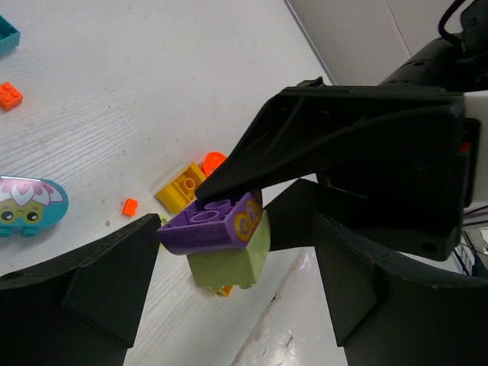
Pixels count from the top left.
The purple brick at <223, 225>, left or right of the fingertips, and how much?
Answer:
Left: 0.004 m
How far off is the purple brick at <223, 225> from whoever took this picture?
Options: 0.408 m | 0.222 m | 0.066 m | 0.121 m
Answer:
0.121 m
